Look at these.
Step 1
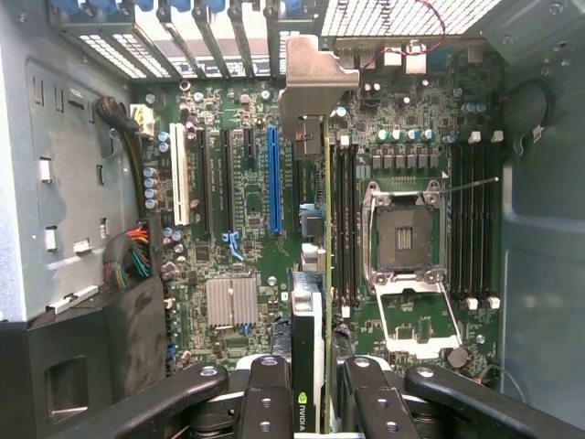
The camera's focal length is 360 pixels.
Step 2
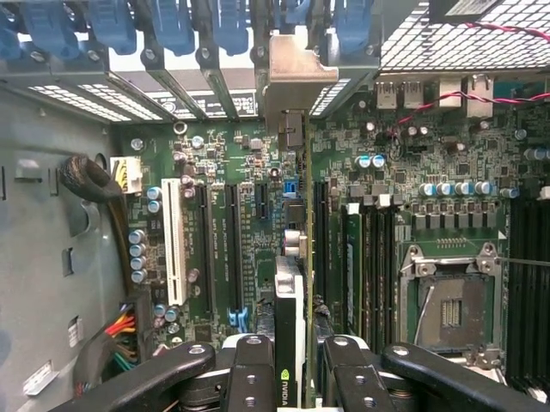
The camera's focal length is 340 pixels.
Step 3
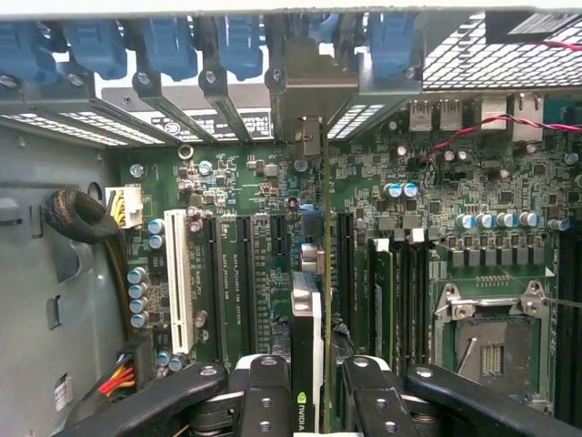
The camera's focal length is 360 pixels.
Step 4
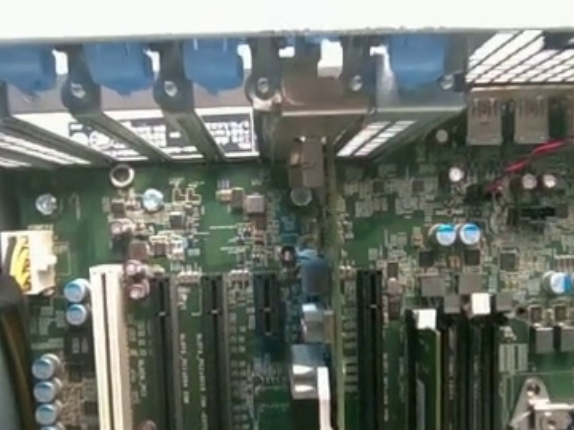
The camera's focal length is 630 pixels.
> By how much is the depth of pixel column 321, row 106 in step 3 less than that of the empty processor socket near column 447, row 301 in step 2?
0.114 metres
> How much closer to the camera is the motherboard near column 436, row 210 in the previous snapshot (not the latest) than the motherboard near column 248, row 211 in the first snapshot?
0.099 metres
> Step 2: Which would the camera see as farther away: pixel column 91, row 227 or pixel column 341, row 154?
Pixel column 341, row 154
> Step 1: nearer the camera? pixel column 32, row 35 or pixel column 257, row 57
Pixel column 32, row 35
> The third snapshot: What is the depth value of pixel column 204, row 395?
0.092 metres
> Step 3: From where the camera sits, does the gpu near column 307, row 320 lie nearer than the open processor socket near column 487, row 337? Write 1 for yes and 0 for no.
1
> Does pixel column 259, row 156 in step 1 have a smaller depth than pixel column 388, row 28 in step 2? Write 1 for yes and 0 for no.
0
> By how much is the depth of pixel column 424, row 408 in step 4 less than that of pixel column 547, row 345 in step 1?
0.046 metres
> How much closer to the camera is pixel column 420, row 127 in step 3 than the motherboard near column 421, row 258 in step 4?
0.048 metres
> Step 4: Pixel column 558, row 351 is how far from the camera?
0.247 metres
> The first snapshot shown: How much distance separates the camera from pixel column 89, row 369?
0.202 metres
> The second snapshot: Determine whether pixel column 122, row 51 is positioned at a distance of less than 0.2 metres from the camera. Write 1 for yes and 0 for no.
1
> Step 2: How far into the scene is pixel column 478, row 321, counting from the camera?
0.249 metres
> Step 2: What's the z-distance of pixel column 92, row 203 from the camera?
0.195 metres
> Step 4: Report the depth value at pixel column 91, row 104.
0.143 metres
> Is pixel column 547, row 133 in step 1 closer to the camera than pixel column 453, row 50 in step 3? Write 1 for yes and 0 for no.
0
